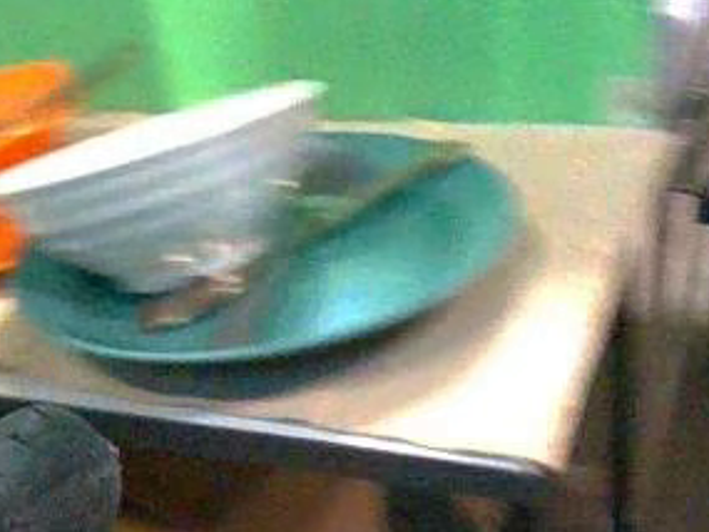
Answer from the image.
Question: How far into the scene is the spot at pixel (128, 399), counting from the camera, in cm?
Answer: Approx. 42.5 centimetres

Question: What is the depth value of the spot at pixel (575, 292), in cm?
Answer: Approx. 46.3 centimetres

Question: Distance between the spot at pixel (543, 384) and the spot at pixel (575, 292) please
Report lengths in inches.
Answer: Approx. 2.8 inches

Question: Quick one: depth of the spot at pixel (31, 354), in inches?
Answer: Approx. 18.1 inches

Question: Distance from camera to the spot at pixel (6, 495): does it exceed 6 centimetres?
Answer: Yes

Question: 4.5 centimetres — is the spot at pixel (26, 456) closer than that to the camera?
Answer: No

